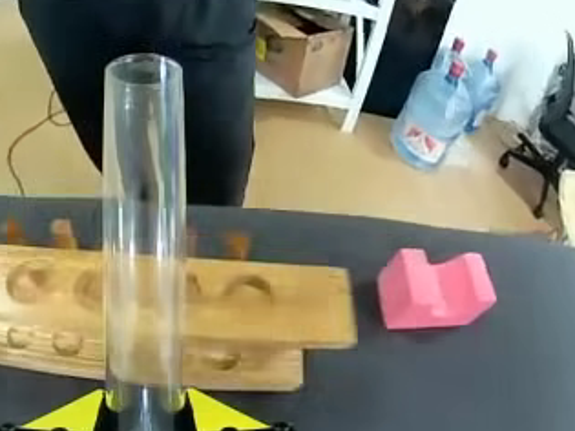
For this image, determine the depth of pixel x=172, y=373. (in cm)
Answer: It's 9.3 cm away.
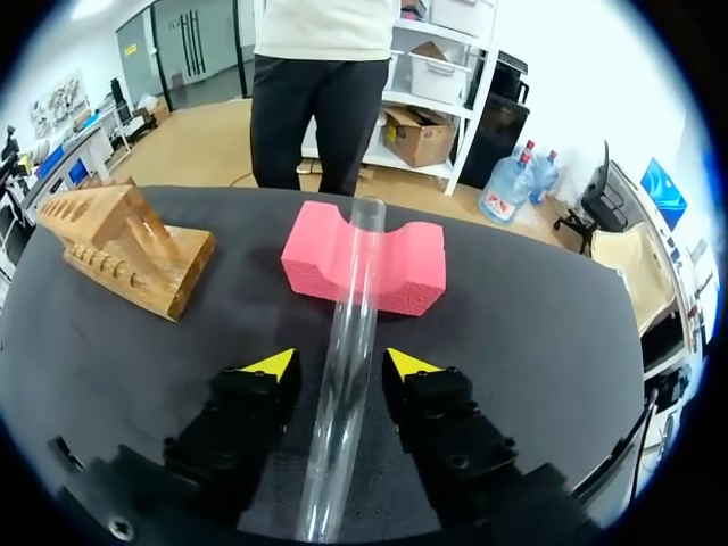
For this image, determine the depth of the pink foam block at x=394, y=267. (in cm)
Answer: It's 11.8 cm away.
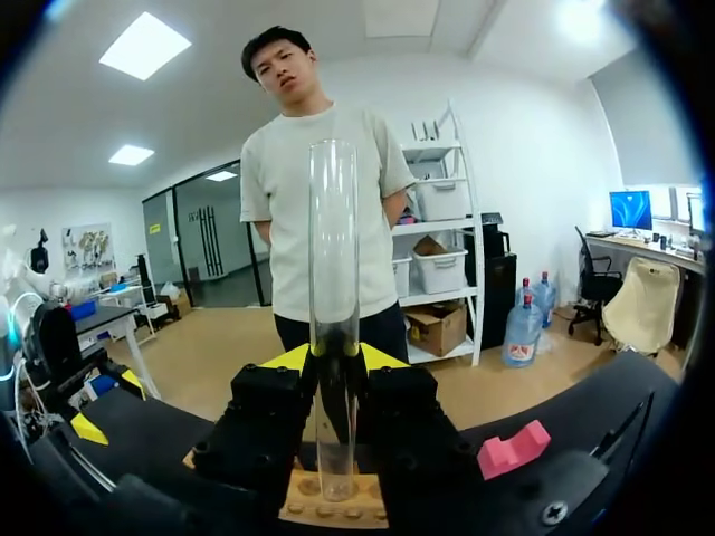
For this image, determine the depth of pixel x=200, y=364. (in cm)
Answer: It's 175.4 cm away.
